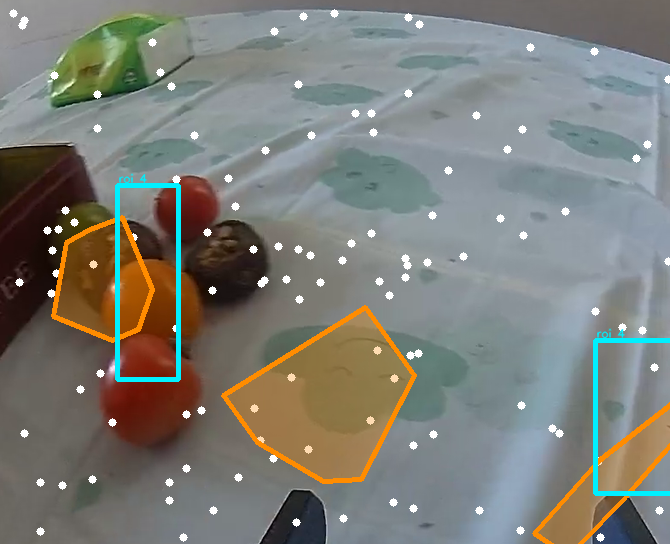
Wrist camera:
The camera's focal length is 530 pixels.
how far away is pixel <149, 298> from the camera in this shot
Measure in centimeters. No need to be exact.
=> ~18 centimetres
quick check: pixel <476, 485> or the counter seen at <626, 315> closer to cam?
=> pixel <476, 485>
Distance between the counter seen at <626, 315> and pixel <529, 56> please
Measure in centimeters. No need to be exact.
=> ~34 centimetres
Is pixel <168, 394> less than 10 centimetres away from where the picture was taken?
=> no
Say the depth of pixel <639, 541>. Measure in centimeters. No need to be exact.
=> ~8 centimetres
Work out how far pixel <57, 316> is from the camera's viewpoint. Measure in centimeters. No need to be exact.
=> ~22 centimetres
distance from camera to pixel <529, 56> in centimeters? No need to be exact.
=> ~43 centimetres
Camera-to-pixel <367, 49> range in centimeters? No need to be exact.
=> ~46 centimetres
